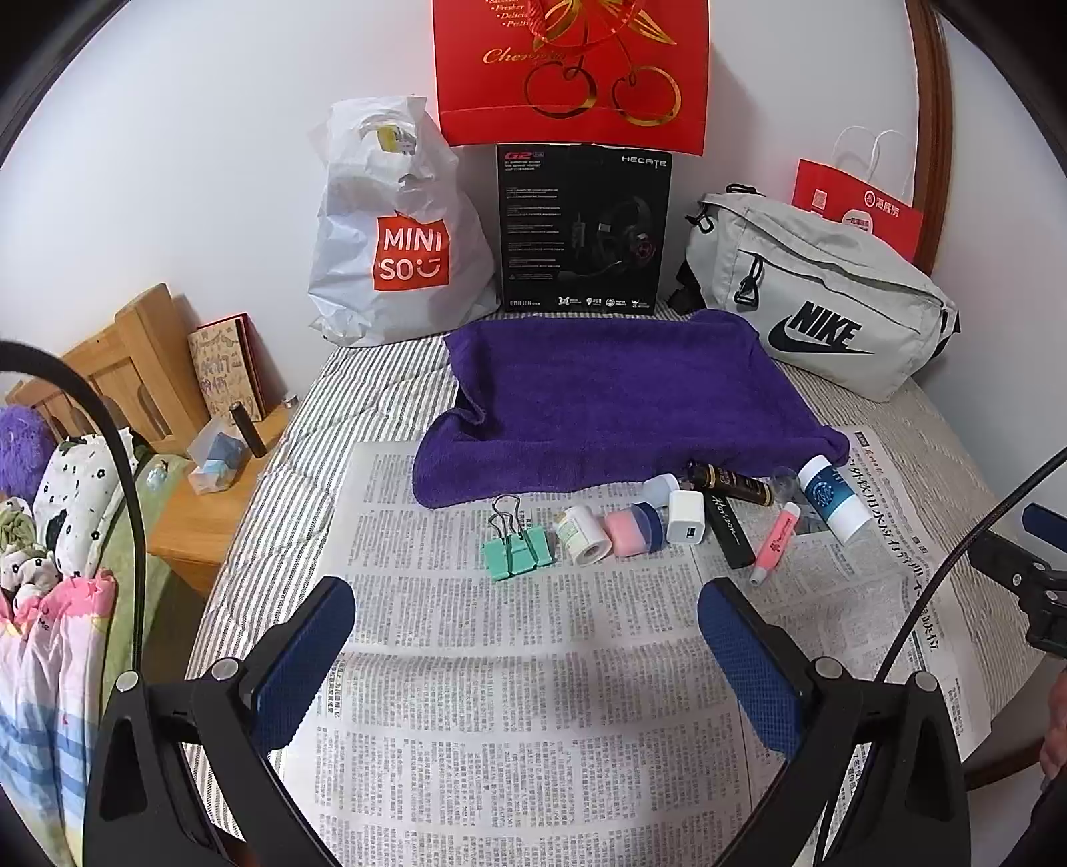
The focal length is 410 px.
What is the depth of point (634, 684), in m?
0.203
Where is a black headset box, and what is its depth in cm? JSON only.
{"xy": [584, 227], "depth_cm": 44.0}
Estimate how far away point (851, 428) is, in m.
0.347
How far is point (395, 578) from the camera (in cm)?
26.2
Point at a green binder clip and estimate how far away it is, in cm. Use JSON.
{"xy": [517, 551], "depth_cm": 26.3}
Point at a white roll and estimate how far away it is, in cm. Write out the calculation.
Position in the image: (585, 534)
Endpoints: (561, 548), (600, 524)
Apparent span = √((600 − 561)² + (548 − 524)²) = 46 px
Real span ≈ 2.9 cm
Distance from the camera = focal length × real span ÷ apparent span = 410 × 2.9 ÷ 46 = 25.8 cm
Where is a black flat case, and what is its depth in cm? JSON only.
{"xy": [727, 527], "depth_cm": 27.0}
